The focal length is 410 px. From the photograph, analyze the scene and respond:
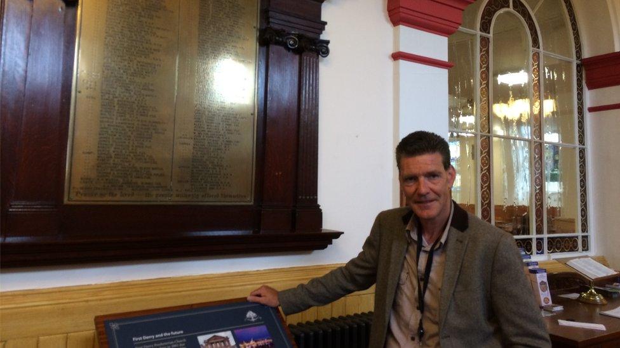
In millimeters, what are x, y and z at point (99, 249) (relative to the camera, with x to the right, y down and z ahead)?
(-905, 325, 1771)

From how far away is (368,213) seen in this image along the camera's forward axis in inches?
102

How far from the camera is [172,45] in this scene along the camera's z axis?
6.72 feet

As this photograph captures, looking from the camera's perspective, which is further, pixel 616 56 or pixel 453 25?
pixel 616 56

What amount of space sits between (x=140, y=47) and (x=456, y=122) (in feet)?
8.11

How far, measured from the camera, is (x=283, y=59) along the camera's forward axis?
233 cm

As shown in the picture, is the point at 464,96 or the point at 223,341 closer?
the point at 223,341

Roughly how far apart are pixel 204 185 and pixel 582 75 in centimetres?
404

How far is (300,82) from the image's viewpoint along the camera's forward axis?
2.36 m

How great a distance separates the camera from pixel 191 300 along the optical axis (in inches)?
78.0

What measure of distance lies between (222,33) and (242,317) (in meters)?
1.44

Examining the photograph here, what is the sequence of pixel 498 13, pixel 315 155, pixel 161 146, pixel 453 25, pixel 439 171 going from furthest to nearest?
pixel 498 13 → pixel 453 25 → pixel 315 155 → pixel 161 146 → pixel 439 171

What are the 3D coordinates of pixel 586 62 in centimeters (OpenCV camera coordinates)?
(275, -111, 411)

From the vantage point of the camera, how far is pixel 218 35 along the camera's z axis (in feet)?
7.14

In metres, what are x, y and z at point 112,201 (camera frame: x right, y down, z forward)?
(-0.90, 0.12, 1.88)

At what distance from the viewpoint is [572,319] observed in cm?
233

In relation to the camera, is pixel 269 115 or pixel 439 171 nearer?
pixel 439 171

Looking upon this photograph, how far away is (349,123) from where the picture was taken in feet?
8.39

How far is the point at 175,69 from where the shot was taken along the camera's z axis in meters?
2.05

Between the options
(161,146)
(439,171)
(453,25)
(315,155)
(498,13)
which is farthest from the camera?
(498,13)

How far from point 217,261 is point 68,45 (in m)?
1.22

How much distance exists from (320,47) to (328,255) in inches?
48.2

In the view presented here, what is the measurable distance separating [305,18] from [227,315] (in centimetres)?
167
